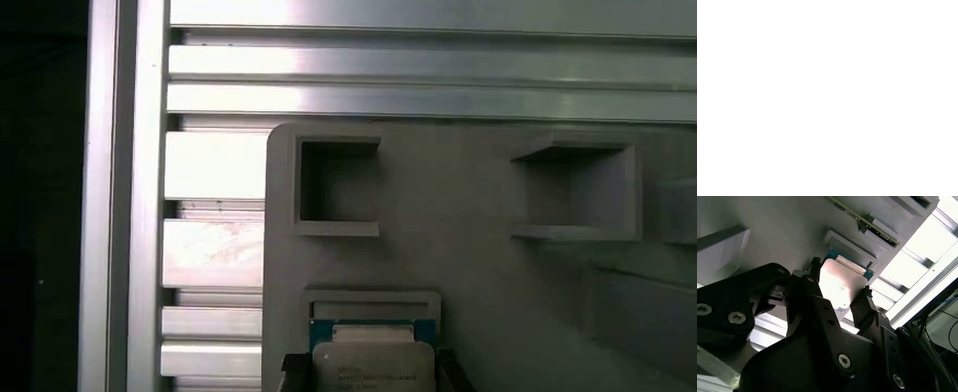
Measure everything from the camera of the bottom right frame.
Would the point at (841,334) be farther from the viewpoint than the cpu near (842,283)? no
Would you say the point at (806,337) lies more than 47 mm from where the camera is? yes
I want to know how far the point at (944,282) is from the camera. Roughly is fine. About 19 cm from the camera.
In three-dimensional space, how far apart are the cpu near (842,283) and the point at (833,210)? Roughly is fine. Looks like 7 cm.
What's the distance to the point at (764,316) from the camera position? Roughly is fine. Close to 23 cm.
